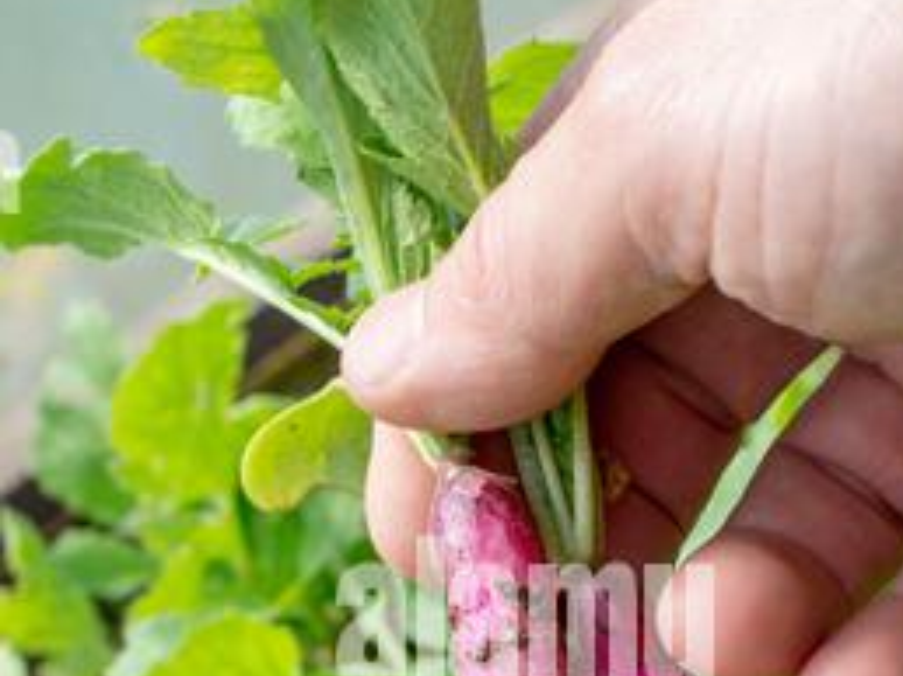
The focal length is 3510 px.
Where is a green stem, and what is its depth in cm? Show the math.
Pixel: (586, 485)
Edges: (582, 390), (589, 565)
Size in the image = √((589 - 582)² + (565 - 390)²) = 175 px
Real size ≈ 3.0 cm
Depth = focal length · real size / size in the image = 3510 · 3.0 / 175 = 60.2 cm
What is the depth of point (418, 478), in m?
0.614
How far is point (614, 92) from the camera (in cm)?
53.9
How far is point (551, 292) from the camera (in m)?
0.553
